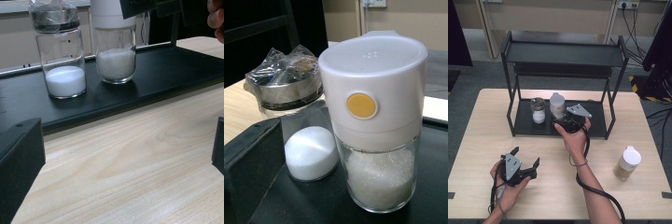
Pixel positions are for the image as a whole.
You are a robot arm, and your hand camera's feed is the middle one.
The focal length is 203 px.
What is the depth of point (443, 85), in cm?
166.4
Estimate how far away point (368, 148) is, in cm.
11.7
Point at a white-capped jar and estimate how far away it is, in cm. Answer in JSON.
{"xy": [373, 126], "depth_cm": 10.5}
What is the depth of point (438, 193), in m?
0.179
